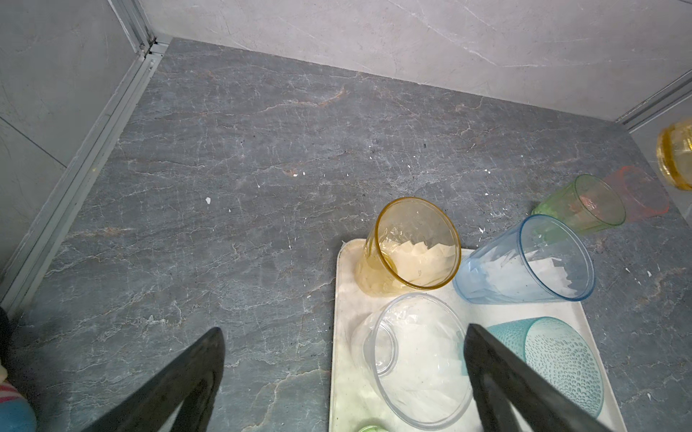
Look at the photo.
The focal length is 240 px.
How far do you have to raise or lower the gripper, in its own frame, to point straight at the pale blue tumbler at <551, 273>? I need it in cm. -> down by 10.1 centimetres
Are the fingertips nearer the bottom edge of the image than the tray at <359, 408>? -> no
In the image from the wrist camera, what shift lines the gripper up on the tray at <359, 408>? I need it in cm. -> right by 1.6 centimetres / down by 22.8 centimetres
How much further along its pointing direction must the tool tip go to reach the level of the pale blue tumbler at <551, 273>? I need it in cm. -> ~15.2 centimetres
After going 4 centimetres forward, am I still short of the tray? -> yes
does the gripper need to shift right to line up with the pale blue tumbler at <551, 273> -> yes
